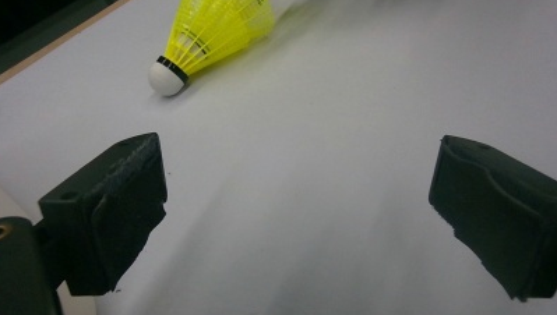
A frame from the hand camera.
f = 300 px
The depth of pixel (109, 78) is 0.284 m.
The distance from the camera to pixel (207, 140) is 0.198 m.
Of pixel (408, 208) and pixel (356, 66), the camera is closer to pixel (408, 208).
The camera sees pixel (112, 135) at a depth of 0.222 m.
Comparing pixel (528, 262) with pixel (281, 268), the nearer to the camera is pixel (528, 262).
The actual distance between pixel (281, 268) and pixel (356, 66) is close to 0.154 m.
